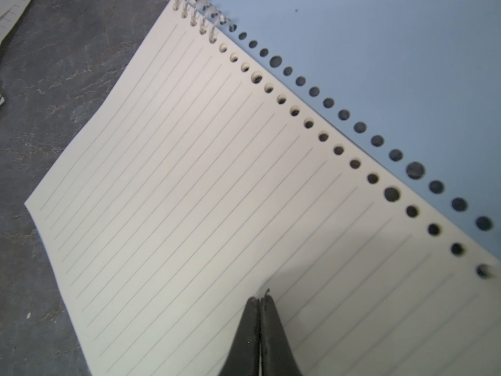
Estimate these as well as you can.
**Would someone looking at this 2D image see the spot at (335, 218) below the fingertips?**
No.

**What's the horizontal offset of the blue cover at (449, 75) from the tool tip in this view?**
Right 7.5 centimetres.

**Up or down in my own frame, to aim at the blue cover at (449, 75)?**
Up.

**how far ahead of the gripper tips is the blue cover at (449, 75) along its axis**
3.2 centimetres.

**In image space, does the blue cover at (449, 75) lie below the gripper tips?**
No.

